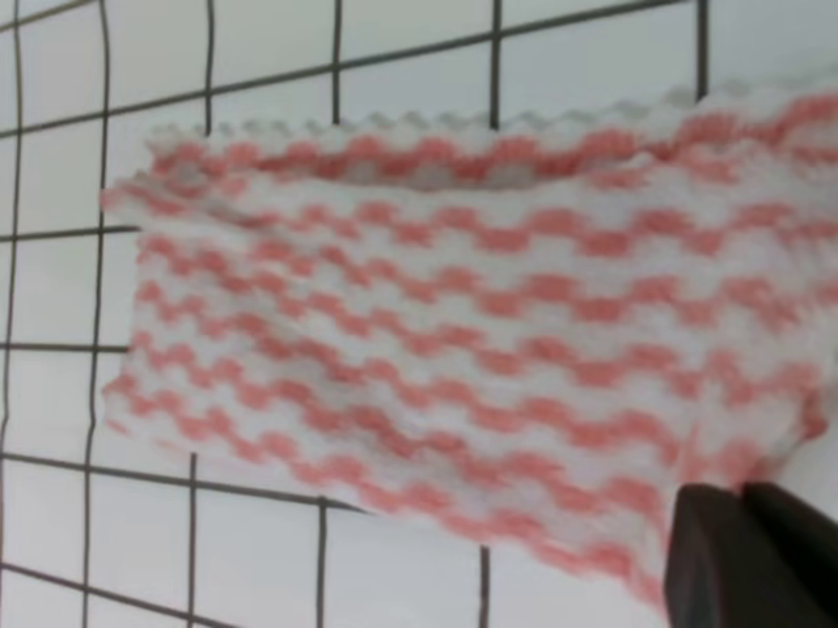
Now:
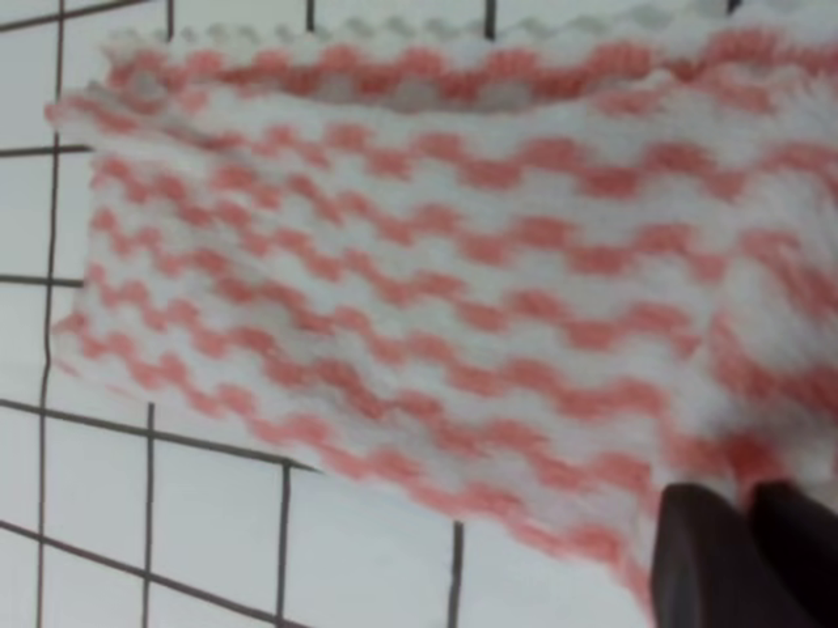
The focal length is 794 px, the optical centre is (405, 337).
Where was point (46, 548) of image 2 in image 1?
[90, 598]
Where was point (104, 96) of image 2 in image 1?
[151, 183]
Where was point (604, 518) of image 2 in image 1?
[615, 535]
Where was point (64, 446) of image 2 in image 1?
[109, 500]
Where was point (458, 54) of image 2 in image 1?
[468, 142]
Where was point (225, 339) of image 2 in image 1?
[267, 392]
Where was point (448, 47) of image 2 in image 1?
[460, 135]
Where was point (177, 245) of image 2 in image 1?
[219, 311]
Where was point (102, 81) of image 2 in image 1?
[147, 170]
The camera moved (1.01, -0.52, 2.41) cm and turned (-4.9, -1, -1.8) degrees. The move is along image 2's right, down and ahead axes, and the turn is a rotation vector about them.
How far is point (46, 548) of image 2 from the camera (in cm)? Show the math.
In image 1: (90, 598)
Lens distortion: small
Corrected for the turn = (90, 598) rotated by (4.9, 1, 1.8) degrees = (106, 514)
Disparity in x = 106 - 46 = 60 px
Pixels from centre = 106 - 405 = -299 px
Depth = (focal length * move right - pixels from centre * move ahead) / disparity = (794 * 1.01 - (-299) * 2.41) / 60 = (801.94 - (-720.59)) / 60 = 1522.53 / 60 = 25.4 cm
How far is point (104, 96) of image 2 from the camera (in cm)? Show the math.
In image 1: (151, 183)
Lens distortion: small
Corrected for the turn = (151, 183) rotated by (4.9, 1, 1.8) degrees = (167, 104)
Disparity in x = 167 - 104 = 63 px
Pixels from centre = 167 - 405 = -238 px
Depth = (focal length * move right - pixels from centre * move ahead) / disparity = (794 * 1.01 - (-238) * 2.41) / 63 = (801.94 - (-573.58)) / 63 = 1375.52 / 63 = 21.8 cm
